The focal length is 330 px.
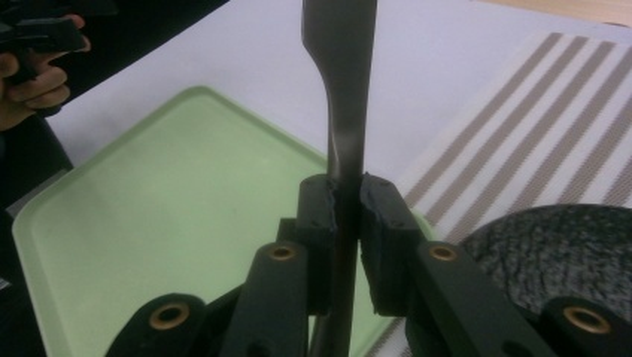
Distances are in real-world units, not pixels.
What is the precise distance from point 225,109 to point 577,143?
1.165ft

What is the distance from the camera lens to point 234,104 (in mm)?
386

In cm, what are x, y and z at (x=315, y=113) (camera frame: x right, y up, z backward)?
(0.0, 7.2, -35.9)

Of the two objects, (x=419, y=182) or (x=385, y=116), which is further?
(x=385, y=116)

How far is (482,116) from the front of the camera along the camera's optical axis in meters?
0.301

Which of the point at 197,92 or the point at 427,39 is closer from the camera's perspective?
the point at 427,39

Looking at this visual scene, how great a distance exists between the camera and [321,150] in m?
0.325

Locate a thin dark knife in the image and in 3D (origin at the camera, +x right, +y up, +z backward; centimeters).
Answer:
(339, 89), at (0.6, 2.1, -7.8)

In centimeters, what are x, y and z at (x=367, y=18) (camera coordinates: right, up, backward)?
(1.2, 3.6, -7.4)

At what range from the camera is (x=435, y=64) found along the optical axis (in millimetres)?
360

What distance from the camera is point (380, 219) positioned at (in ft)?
0.241

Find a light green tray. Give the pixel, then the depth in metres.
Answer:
(164,223), 0.312 metres

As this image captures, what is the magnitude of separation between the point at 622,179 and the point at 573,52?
0.510 ft

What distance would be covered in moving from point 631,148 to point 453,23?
0.237 meters

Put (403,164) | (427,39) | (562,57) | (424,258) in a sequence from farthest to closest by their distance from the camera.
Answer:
(427,39) > (562,57) > (403,164) > (424,258)

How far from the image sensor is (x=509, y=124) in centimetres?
28.9

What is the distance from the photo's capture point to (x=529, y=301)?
19.3 cm

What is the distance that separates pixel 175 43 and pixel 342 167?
56.1cm

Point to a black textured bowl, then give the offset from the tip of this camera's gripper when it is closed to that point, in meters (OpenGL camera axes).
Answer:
(552, 252), offset (0.141, -0.040, -0.091)

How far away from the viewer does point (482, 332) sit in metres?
0.046
